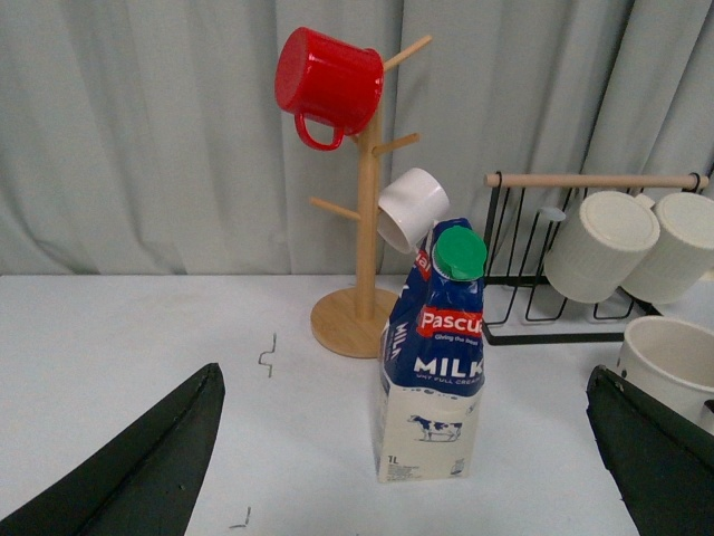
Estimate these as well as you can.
To bring the cup at (328, 78) into line with the stationary gripper, toward which side of the picture should it be moved?

right

Going sideways, which direction moves the gripper away from the green cap at (460, 251): right or left?

left

Which is it in the photo: is the green cap at (460, 251) up or down from the cup at (328, 78)?

down

